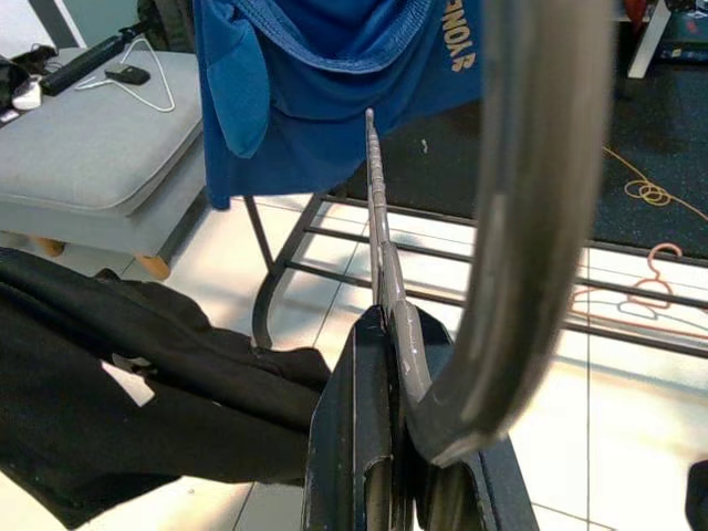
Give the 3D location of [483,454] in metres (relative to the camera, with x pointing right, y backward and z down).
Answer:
(0.018, -0.063, 0.027)

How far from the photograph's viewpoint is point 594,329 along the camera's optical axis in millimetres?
821

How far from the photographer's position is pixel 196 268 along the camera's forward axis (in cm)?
107.1

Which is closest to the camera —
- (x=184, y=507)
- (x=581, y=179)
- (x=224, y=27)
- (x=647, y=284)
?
(x=581, y=179)

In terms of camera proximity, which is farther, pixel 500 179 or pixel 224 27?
pixel 224 27

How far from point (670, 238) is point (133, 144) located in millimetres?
1163

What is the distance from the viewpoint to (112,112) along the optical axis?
91.2 cm

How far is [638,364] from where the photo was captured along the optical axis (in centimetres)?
85.6

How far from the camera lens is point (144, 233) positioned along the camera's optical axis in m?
0.89

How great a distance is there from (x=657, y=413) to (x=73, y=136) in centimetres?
118.5

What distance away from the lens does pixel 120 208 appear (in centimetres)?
80.9

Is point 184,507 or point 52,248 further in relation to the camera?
point 52,248

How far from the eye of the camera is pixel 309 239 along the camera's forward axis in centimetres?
109.6

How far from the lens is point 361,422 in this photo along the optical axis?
0.218ft

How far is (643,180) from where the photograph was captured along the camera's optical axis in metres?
1.16

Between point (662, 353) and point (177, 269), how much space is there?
3.408 ft

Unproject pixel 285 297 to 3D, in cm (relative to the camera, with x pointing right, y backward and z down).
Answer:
(-14.7, -99.6, 7.9)

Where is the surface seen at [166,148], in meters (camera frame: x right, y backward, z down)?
(-0.359, -0.873, -0.215)

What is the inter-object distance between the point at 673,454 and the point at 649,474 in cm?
6.0

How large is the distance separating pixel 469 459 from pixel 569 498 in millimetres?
805

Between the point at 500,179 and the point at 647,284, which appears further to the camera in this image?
the point at 647,284

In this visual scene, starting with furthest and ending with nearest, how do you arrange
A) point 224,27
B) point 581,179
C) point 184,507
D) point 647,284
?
point 647,284, point 184,507, point 224,27, point 581,179

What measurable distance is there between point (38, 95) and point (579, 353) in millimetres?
1222
